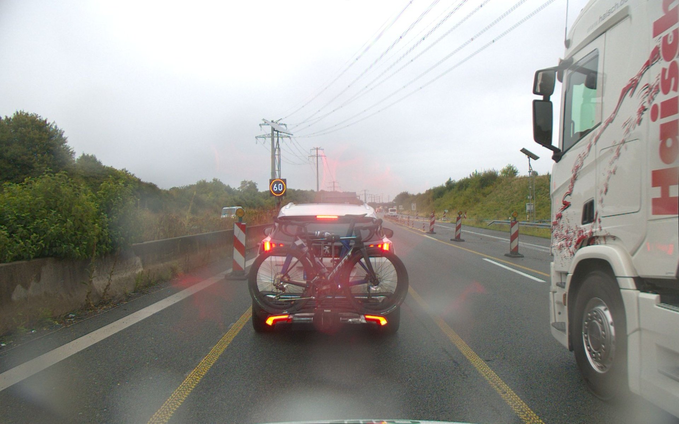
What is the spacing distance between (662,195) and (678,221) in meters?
0.23

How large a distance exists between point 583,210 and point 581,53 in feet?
4.42

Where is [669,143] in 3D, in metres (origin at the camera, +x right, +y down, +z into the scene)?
(2.17, -0.41, 3.82)

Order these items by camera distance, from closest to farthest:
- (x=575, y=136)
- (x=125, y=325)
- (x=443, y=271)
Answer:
(x=575, y=136), (x=125, y=325), (x=443, y=271)

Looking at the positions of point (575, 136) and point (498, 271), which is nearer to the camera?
point (575, 136)

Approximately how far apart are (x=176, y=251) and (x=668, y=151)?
36.4ft

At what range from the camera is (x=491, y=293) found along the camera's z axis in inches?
413

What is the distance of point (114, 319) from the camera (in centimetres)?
782

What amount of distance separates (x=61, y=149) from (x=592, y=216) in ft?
230

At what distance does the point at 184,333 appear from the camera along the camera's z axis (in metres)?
6.95

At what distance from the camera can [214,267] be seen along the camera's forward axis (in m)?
14.6

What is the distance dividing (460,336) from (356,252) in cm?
195

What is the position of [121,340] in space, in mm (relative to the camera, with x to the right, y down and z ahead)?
(-2591, 1461, 6623)

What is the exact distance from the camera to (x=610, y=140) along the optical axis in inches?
185

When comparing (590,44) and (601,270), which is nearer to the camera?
(601,270)

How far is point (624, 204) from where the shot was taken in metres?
4.48

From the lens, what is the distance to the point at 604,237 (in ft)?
15.5

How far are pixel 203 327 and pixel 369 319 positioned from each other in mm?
2624

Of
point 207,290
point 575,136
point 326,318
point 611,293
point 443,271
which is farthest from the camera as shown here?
point 443,271

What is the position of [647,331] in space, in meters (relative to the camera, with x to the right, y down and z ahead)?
(2.14, 0.83, 4.04)

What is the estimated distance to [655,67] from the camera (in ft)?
13.4

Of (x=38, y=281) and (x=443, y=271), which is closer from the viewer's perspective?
(x=38, y=281)

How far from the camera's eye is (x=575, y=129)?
5047 mm
